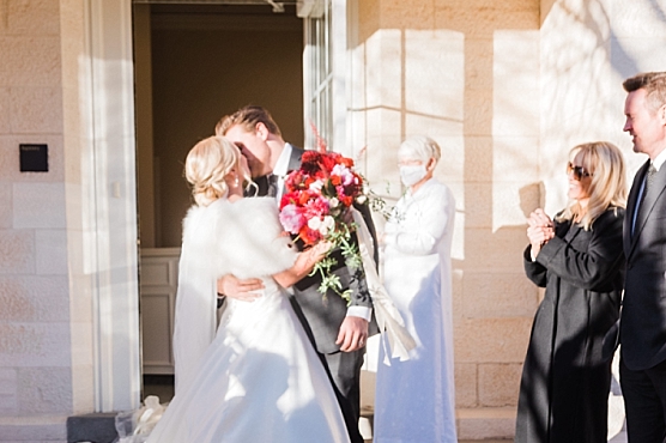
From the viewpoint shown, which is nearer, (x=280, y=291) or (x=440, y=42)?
(x=280, y=291)

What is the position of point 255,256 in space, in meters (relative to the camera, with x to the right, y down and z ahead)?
(-0.33, 0.15, 3.68)

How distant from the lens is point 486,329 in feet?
18.8

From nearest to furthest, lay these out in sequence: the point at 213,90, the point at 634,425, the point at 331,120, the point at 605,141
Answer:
1. the point at 634,425
2. the point at 605,141
3. the point at 331,120
4. the point at 213,90

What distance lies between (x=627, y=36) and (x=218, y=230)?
2.56 meters

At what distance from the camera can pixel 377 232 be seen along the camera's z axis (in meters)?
5.54

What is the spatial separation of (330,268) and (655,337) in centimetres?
135

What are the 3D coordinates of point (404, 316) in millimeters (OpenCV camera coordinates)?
(395, 538, 4980)

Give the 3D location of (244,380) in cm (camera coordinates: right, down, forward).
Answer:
(-36, 65, 355)

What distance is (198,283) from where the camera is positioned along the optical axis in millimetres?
3794

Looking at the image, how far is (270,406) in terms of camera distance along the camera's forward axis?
11.5ft

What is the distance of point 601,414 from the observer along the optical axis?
12.7 feet

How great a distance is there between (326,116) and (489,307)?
1.62 m

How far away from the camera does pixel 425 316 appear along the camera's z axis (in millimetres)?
4961

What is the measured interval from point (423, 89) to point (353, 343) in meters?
2.35

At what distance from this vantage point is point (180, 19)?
29.7 feet

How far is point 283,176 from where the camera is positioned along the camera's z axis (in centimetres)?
453

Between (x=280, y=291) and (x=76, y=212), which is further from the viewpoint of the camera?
(x=76, y=212)

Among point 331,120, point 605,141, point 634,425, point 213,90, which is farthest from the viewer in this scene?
point 213,90

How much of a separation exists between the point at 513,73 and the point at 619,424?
7.53ft

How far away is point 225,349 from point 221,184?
0.70m

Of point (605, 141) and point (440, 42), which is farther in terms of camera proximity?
point (440, 42)

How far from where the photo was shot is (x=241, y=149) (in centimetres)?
446
